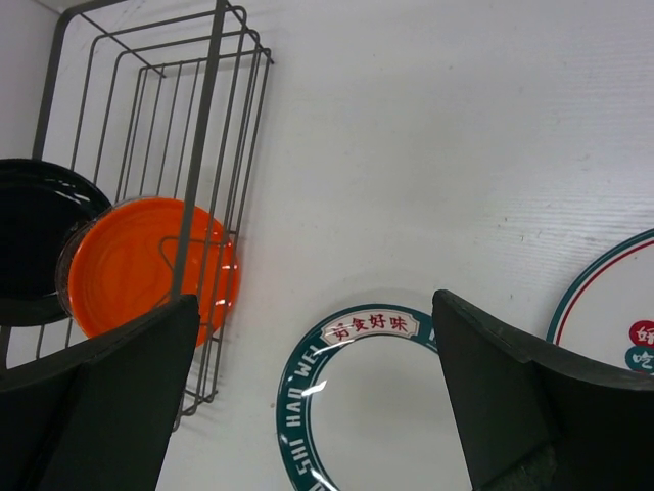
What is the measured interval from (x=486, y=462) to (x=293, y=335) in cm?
29.7

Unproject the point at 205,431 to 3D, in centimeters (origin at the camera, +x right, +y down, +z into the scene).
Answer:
(-13.0, 19.3, 42.4)

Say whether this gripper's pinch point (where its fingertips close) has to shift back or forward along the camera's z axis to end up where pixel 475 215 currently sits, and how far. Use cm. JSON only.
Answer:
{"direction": "forward", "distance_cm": 16.9}

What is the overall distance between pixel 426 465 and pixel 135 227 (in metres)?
0.310

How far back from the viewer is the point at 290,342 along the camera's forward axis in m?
0.387

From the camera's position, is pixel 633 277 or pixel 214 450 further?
pixel 214 450

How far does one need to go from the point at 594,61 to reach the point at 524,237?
136mm

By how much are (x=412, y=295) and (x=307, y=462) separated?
0.174m

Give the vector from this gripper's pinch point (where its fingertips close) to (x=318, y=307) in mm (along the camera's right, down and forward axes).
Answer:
(-5, 35, 226)

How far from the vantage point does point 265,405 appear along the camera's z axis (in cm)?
39.2

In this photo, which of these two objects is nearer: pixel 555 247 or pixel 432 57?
pixel 555 247

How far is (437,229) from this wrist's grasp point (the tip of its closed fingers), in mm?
207

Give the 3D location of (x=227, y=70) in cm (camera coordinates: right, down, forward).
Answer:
(-11.7, -20.6, 46.3)

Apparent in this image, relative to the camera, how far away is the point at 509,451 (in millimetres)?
86

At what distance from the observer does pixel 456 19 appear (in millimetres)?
341

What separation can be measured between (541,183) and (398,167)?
0.374 feet

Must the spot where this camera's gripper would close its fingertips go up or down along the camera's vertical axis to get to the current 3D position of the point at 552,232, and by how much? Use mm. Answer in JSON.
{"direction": "up", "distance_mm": 31}

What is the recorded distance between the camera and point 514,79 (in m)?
0.314

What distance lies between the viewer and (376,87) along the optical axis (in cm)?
37.0

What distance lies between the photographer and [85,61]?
2.007ft

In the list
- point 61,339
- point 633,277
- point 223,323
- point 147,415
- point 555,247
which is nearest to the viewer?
point 147,415

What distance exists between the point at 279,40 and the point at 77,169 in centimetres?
37.3

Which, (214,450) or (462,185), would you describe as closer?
(462,185)

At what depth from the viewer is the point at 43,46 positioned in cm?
68.4

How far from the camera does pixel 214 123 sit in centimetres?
46.4

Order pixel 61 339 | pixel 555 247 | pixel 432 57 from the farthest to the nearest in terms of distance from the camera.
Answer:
pixel 61 339 > pixel 432 57 > pixel 555 247

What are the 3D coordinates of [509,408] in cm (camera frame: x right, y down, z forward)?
(3.9, 3.4, 8.6)
